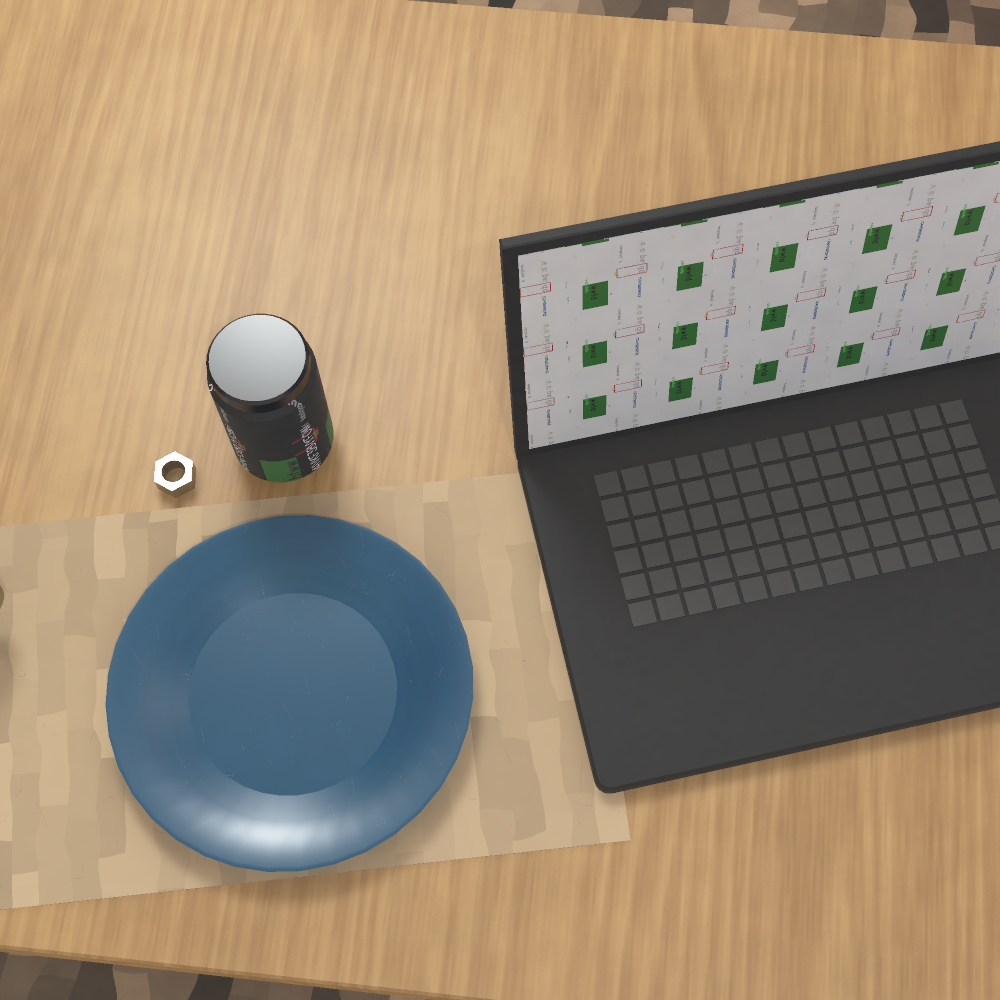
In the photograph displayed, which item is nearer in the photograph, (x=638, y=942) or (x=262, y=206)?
(x=638, y=942)

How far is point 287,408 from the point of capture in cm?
101.4

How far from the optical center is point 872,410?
1.113 m

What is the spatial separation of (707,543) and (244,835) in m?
0.357

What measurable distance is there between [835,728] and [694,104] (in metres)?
0.496

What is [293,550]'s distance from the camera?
1.078 meters

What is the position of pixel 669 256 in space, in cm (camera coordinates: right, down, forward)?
(10.1, -14.5, 95.3)

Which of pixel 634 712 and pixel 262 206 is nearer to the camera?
pixel 634 712

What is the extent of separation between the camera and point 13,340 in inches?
45.53

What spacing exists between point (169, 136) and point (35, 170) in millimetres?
104

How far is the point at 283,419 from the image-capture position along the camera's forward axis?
1018 millimetres

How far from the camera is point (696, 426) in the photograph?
111.0 centimetres

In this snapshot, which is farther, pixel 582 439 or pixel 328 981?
pixel 582 439

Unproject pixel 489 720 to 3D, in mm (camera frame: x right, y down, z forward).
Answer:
(-7, 144, 1045)

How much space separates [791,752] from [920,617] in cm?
12.6

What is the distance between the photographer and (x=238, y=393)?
0.999 meters

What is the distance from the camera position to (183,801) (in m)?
1.014

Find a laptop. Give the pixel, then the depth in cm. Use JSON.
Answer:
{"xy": [767, 461], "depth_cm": 109.8}

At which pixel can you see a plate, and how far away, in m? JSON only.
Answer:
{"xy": [289, 693], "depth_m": 1.049}
